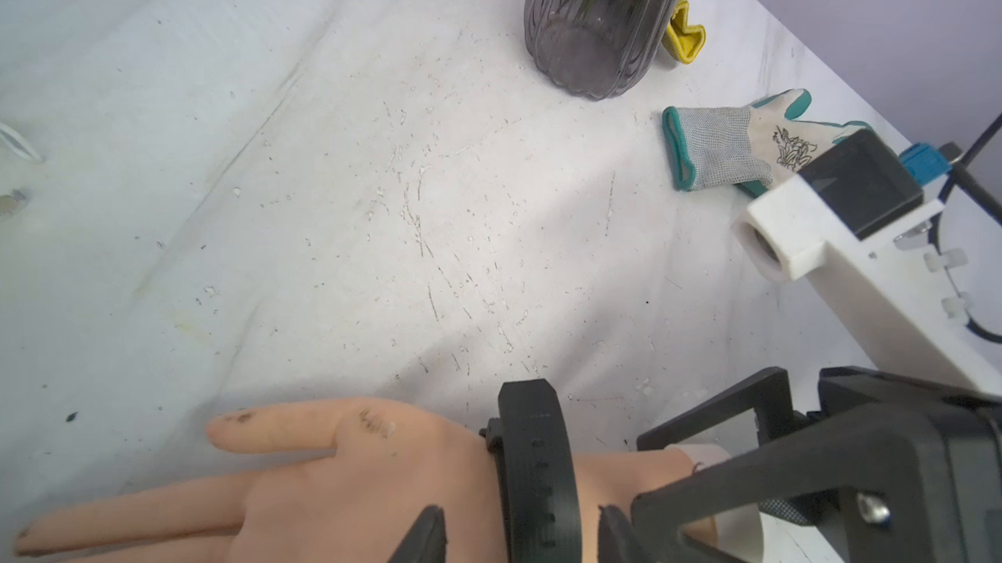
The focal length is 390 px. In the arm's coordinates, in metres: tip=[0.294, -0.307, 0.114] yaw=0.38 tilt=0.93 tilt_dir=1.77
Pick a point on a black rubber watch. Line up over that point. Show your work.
Black rubber watch: pixel (525, 436)
Going straight down, the gripper lands at: (506, 523)
Offset right in the picture ≈ 0.006 m
Offset up in the picture ≈ 0.023 m
Picture right, in the arm's axes = (cos(yaw), sin(yaw)) = (cos(0.38), sin(0.38)) = (0.929, 0.371)
Picture up, in the arm's axes = (-sin(yaw), cos(yaw)) = (-0.371, 0.929)
Move = offset right × picture right + offset up × picture up = 0.006 × (0.929, 0.371) + 0.023 × (-0.371, 0.929) = (-0.003, 0.024) m
New position = tip + move = (0.294, -0.307) + (-0.003, 0.024) = (0.291, -0.283) m
Length of the move = √((-0.003)² + 0.024²) = 0.024 m
Already lined up (within 0.02 m)? 0.024 ≥ 0.02, so no
